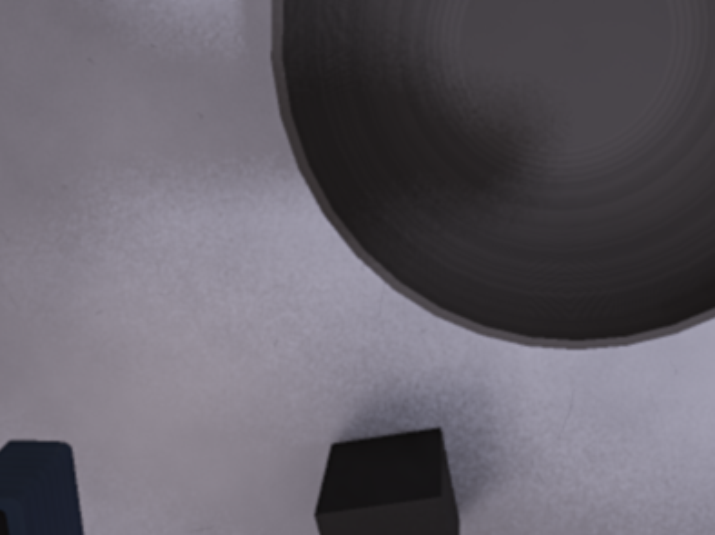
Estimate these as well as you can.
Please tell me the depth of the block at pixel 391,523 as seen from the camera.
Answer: 261 millimeters
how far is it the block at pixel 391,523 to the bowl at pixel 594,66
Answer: 166 millimeters
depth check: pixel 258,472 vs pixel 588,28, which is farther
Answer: Pixel 258,472
